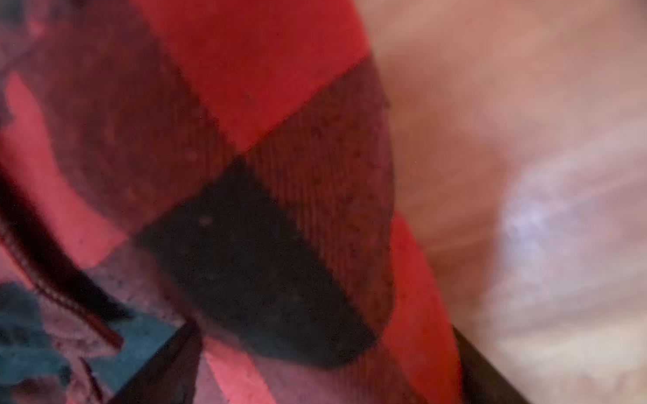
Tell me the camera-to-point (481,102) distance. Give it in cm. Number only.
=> 7.3
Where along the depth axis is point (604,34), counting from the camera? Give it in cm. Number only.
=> 6.2
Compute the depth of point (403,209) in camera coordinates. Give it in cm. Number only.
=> 8.9
